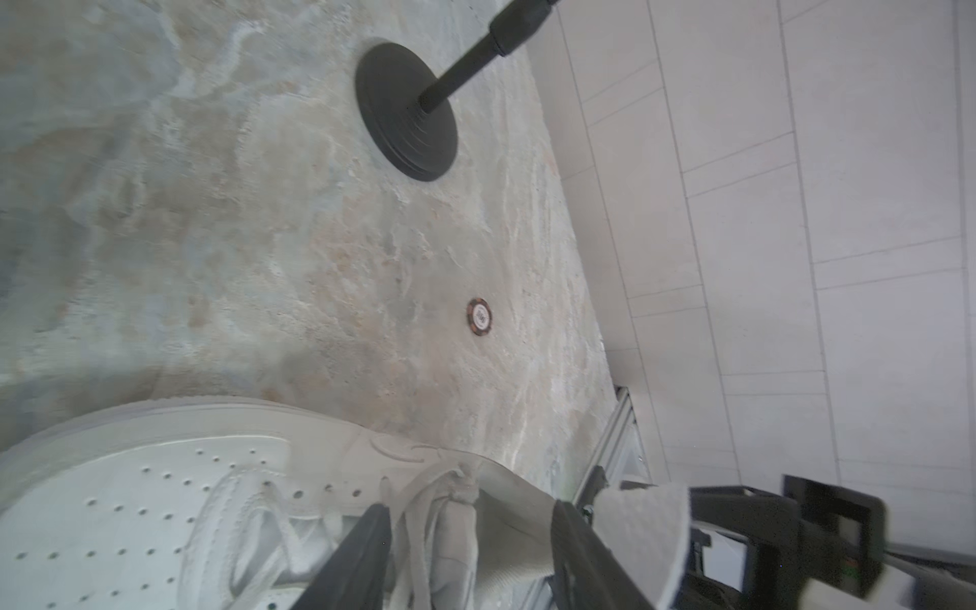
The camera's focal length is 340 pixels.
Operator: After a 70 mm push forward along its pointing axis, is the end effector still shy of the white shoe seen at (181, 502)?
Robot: no
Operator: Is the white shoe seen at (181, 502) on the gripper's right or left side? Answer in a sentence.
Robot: Compared with the jaws, the white shoe seen at (181, 502) is off to the left.
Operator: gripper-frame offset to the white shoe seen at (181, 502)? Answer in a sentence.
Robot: Measured from the fingertips in the gripper's frame, the white shoe seen at (181, 502) lies 122 mm to the left, 39 mm down and 33 mm forward.
